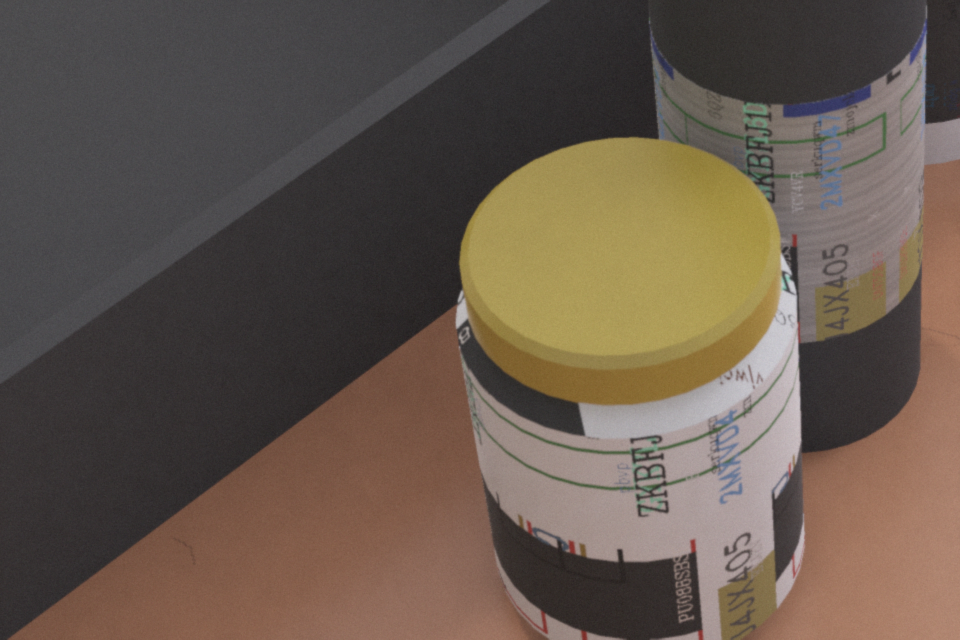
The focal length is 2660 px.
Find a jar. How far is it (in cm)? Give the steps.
Position in the image: (635, 393)
Edge pixels: (468, 396), (798, 384)
Apparent size = √((798 - 468)² + (396 - 384)²) = 330 px
Actual size ≈ 7.0 cm
Depth = focal length × actual size / apparent size = 2660 × 7.0 / 330 = 56.4 cm
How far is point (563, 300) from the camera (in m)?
0.541
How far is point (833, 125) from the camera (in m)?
0.565
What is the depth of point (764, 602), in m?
0.599
